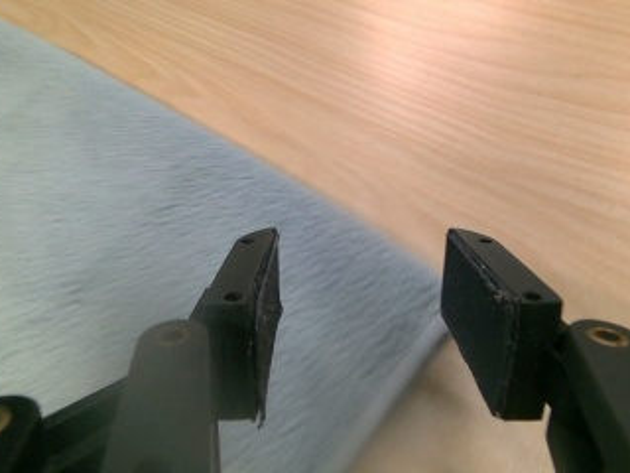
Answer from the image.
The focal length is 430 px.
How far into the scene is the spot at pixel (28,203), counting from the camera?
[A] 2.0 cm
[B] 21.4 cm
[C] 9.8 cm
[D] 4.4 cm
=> [B]
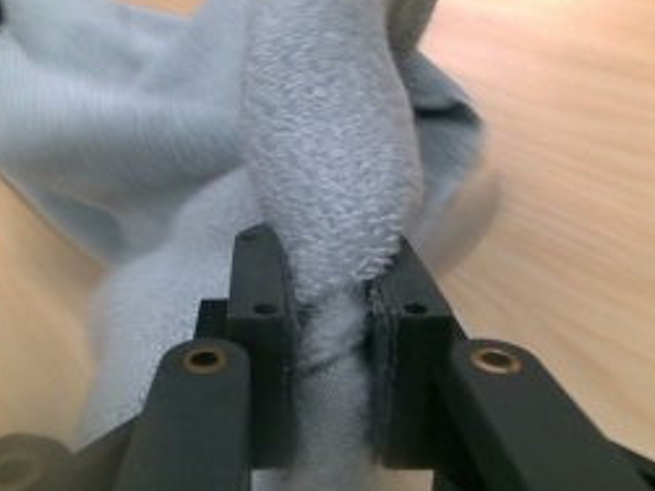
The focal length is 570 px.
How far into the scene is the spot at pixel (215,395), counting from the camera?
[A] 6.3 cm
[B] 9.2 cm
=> [A]
